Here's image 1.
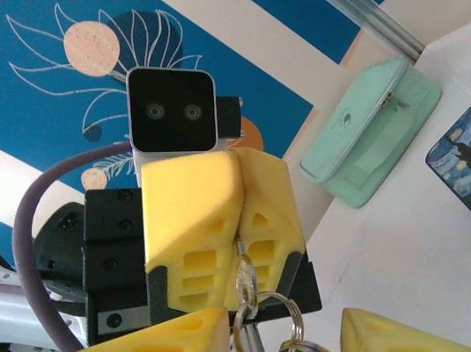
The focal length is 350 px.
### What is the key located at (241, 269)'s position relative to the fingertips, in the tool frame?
1.4 centimeters to the left / 0.4 centimeters up / 1.9 centimeters forward

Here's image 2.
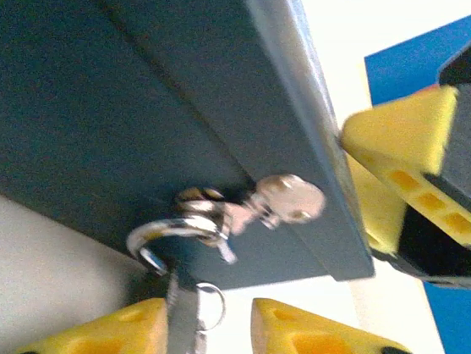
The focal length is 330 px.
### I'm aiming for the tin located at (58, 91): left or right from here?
left

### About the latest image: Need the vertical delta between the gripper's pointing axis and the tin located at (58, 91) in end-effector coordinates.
6.3 centimeters up

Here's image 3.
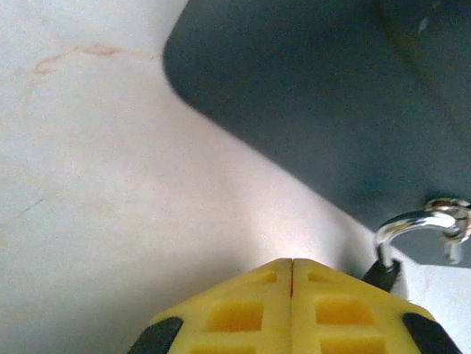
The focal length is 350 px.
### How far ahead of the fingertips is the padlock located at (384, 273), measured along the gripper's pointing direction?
approx. 2.1 centimeters

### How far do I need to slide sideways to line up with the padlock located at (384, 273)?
3.2 centimeters to the right

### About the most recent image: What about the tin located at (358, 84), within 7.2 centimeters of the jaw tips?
yes

